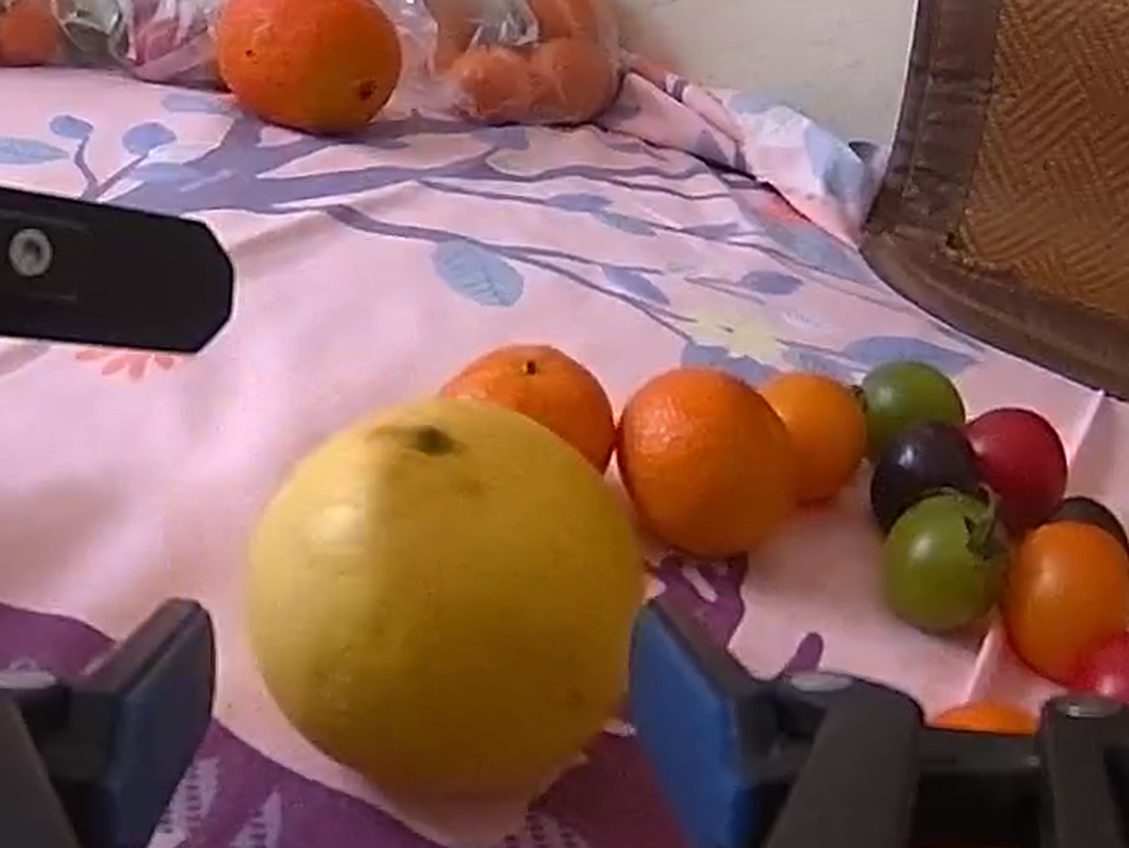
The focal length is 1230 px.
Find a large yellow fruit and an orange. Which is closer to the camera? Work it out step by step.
Large yellow fruit: pixel (422, 531), depth ≈ 15.1 cm
Orange: pixel (705, 448), depth ≈ 24.1 cm
Depths: 15.1 < 24.1
Closer to the camera: large yellow fruit
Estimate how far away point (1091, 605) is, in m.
0.218
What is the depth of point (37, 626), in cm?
21.3
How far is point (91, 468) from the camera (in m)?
0.258
